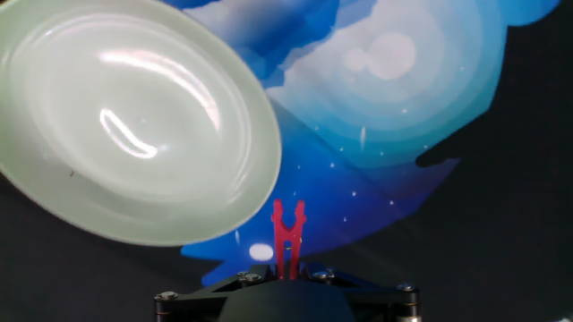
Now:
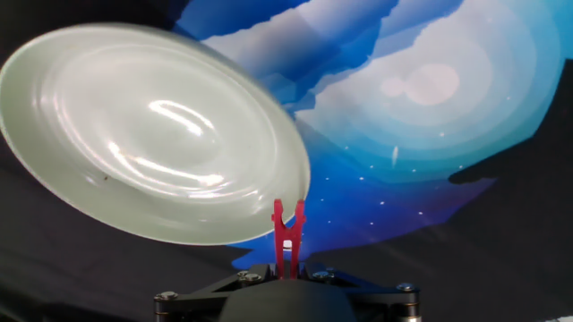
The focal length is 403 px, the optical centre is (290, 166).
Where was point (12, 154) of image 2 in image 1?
out of view
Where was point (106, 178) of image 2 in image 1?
[71, 174]
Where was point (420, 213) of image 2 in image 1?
[391, 203]
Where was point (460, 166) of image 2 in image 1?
[425, 146]
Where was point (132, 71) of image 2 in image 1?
[104, 46]
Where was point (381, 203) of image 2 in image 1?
[353, 194]
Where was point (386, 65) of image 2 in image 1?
[348, 37]
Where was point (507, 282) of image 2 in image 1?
[481, 283]
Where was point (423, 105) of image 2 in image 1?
[385, 79]
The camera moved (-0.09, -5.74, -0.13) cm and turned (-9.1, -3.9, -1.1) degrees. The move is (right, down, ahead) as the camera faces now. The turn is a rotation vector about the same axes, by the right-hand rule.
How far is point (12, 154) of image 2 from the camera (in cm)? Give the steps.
In image 1: out of view, so can't triangulate
Depth by eye ≈ 32.4 cm
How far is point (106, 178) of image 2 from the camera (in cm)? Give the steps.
In image 1: (71, 174)
Lens distortion: small
Corrected for the turn = (71, 174) rotated by (9.1, 3.9, 1.1) degrees = (104, 107)
Shift in y = 107 − 178 = -71 px
Pixels from centre = 107 − 166 = -59 px
Depth = (focal length × move down − pixels from centre × move ahead) / shift = (403 × (-5.74) − (-59) × (-0.13)) / (-71) = (-2313.22 − 7.67) / (-71) = -2320.89 / (-71) = 32.7 cm
